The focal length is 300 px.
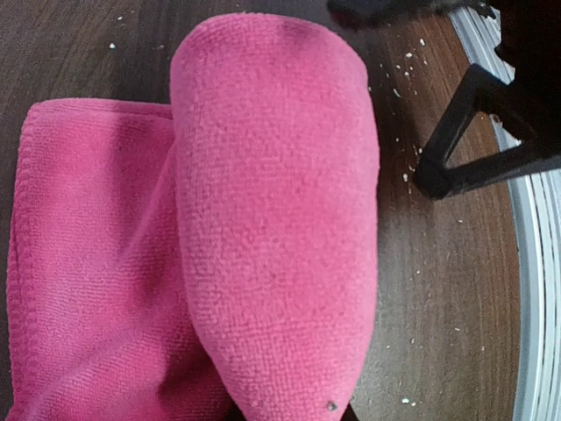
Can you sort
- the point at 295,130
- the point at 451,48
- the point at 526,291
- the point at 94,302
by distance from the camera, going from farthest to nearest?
the point at 451,48 > the point at 526,291 > the point at 94,302 > the point at 295,130

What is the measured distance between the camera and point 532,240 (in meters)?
0.192

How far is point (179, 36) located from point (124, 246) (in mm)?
107

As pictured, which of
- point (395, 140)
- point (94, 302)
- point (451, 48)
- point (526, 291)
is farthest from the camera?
point (451, 48)

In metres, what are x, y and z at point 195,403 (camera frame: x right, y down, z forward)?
(-0.029, 0.057, 0.077)

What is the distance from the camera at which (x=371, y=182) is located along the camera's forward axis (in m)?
0.065

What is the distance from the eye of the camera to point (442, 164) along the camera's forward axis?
112 millimetres

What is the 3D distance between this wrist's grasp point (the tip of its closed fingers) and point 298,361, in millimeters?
48

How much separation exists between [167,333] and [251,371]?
0.035m

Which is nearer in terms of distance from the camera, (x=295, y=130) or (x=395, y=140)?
(x=295, y=130)

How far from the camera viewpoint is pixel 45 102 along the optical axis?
0.085 m

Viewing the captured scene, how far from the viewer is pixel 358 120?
0.062 meters

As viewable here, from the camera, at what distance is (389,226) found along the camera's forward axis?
0.457 feet

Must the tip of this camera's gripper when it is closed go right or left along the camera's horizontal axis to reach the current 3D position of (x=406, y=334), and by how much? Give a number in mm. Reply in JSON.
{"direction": "right", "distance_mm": 58}

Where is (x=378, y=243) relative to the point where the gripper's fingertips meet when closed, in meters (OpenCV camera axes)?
(0.042, -0.042, 0.042)

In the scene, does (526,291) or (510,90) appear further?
(526,291)

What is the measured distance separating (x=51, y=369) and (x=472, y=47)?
377 millimetres

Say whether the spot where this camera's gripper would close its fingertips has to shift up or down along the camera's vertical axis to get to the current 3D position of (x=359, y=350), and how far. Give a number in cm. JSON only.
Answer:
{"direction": "up", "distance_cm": 2.4}

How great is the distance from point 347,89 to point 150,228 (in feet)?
0.225

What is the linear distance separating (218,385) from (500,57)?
0.188 metres

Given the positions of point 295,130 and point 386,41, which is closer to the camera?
point 295,130

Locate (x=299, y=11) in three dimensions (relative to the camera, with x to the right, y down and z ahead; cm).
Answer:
(0.7, -12.8, 15.1)

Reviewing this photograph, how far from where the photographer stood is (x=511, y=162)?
0.095 m

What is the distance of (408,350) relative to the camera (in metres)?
0.130

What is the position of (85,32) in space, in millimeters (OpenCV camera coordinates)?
(-104, -96, 106)

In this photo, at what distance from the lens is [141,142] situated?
9.4 cm

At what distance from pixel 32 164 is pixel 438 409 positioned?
22.3 centimetres
